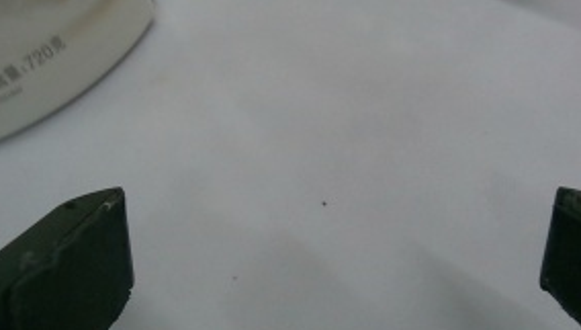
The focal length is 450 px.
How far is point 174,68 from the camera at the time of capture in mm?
167

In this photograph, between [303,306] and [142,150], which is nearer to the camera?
[303,306]

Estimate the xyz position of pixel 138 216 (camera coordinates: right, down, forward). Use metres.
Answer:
(-0.047, 0.016, 0.136)

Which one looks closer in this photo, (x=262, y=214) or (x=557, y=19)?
(x=262, y=214)

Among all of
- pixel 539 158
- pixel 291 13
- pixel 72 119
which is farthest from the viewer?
pixel 291 13

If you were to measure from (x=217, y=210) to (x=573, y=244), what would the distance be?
0.092 m

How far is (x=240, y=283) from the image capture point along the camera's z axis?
0.123 metres

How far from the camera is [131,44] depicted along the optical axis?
6.62 inches

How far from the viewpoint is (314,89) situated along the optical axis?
157 millimetres

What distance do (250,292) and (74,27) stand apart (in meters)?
0.101

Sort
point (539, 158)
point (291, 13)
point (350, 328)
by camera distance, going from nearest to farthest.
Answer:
1. point (350, 328)
2. point (539, 158)
3. point (291, 13)

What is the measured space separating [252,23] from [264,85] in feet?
0.105

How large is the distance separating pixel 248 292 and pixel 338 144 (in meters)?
0.054

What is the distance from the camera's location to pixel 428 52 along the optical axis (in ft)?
0.530

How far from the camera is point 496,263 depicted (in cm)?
12.0

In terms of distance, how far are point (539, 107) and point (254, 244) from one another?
103mm

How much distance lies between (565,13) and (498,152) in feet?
0.236

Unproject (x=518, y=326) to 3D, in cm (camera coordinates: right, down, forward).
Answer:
(5.8, 4.2, 11.2)

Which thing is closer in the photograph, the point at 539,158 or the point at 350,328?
the point at 350,328

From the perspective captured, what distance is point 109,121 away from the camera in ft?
0.510

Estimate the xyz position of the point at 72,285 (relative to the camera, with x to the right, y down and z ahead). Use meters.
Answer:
(-0.034, 0.019, 0.069)

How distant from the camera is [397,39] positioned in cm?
16.6

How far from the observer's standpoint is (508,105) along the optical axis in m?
0.147
